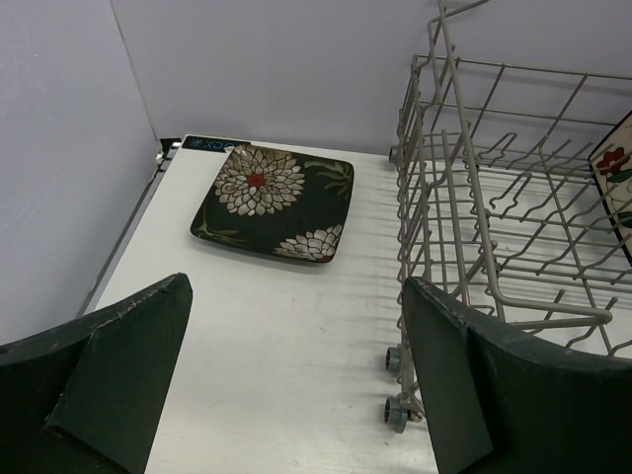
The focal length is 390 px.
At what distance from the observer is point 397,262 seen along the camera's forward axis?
505 mm

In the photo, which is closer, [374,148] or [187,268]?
[187,268]

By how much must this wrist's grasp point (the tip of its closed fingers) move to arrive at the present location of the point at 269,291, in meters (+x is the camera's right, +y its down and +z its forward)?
(-0.042, 0.045, 0.322)

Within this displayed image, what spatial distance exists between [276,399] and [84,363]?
34.1cm

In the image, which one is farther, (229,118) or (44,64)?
(229,118)

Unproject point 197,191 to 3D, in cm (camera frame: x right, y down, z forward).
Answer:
(-16.3, -7.3, 57.4)

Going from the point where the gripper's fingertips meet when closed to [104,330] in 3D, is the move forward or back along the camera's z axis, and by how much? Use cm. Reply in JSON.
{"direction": "back", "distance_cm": 6.0}

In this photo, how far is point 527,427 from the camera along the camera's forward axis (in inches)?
2.52

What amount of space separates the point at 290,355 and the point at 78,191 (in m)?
0.32

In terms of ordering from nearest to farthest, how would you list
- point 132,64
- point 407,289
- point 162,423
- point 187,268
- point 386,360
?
1. point 407,289
2. point 162,423
3. point 386,360
4. point 187,268
5. point 132,64

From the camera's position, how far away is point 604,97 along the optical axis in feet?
1.74

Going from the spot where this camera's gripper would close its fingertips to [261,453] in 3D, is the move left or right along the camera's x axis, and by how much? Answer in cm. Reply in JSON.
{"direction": "left", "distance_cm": 3.9}

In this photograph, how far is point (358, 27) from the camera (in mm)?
493

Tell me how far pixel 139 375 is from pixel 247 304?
0.36 m

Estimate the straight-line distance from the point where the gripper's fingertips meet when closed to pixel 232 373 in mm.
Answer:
297

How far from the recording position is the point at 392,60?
52.2 centimetres

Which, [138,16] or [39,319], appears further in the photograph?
[138,16]

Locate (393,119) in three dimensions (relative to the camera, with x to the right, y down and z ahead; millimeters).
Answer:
(131, -185, 593)

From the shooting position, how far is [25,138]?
1.224 feet

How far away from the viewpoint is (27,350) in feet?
0.25

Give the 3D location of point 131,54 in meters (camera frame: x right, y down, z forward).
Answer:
(-0.251, -0.264, 0.546)

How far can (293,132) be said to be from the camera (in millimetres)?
629

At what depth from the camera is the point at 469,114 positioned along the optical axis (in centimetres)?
57.1

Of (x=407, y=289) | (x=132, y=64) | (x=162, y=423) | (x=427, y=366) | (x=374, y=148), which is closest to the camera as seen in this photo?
(x=427, y=366)

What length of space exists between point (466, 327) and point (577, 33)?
0.56 meters

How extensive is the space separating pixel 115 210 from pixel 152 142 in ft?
0.51

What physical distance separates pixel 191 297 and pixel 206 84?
506 mm
